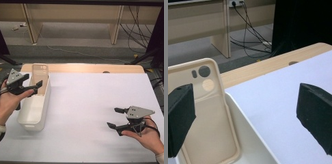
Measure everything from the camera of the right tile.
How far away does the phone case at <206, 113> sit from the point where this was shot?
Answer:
22.1 centimetres.
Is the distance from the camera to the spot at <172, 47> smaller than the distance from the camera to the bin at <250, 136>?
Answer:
No.
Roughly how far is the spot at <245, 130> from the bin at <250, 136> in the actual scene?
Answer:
1.2 centimetres.
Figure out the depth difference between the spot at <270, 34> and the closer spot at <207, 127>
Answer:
224.6 centimetres.
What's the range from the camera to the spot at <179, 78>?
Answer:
20.0 centimetres.
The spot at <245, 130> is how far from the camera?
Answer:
20.1 centimetres.
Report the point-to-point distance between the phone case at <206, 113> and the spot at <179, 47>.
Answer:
223.0 centimetres.
